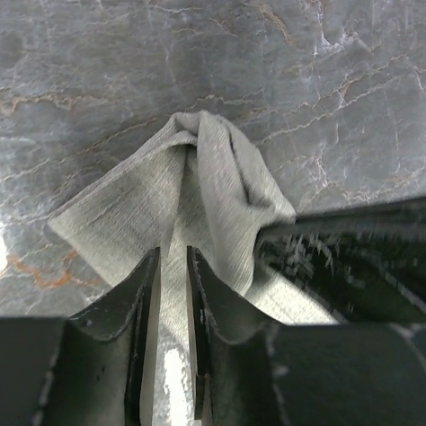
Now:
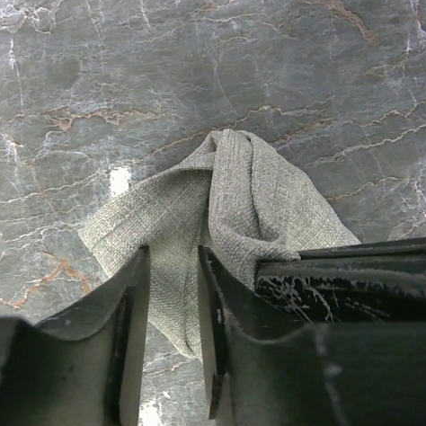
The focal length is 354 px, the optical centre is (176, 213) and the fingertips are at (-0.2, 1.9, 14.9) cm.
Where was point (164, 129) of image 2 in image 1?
[119, 115]
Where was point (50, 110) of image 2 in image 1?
out of view
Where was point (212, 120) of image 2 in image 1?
[164, 107]
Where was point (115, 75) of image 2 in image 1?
[65, 56]
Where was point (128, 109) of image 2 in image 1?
[81, 93]
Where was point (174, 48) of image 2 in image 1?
[128, 34]
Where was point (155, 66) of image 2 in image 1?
[108, 50]
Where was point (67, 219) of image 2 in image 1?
[15, 212]
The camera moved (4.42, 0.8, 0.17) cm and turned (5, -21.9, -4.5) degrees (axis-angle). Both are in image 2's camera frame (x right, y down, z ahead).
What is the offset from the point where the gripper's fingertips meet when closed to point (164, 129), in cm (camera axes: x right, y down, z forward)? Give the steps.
Match in image 1: (119, 115)
Lens distortion: small
With the camera's turn undone = (119, 115) rotated by (-5, 21.9, 4.5) degrees = (263, 148)
Parallax in x = 263 - 164 = 99 px
Pixels from centre = 263 - 176 = 87 px
Depth = (focal length × move right - pixels from centre × move ahead) / parallax = (354 × 4.42 - 87 × 0.17) / 99 = (1564.68 - 14.79) / 99 = 1549.89 / 99 = 15.7 cm
Right of the camera = (x - centre x) × depth / focal length = (164 - 176) × 15.7 / 354 = -0.5 cm
Down from the camera = (y - centre y) × depth / focal length = (129 - 213) × 15.7 / 354 = -3.7 cm
From the fingertips = (right, down, depth) - fingertips = (-0.5, -3.7, 15.7) - (-0.2, 1.9, 14.9) = (-0.3, -5.6, 0.8) cm
Between the fingers? no
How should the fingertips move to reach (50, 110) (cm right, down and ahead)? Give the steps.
Match in image 1: out of view, so can't triangulate
Depth by eye ≈ 16.1 cm
Right of the camera = (x - centre x) × depth / focal length = (50 - 176) × 16.1 / 354 = -5.7 cm
Down from the camera = (y - centre y) × depth / focal length = (110 - 213) × 16.1 / 354 = -4.7 cm
From the fingertips = (right, down, depth) - fingertips = (-5.7, -4.7, 16.1) - (-0.2, 1.9, 14.9) = (-5.5, -6.6, 1.2) cm
Between the fingers? no
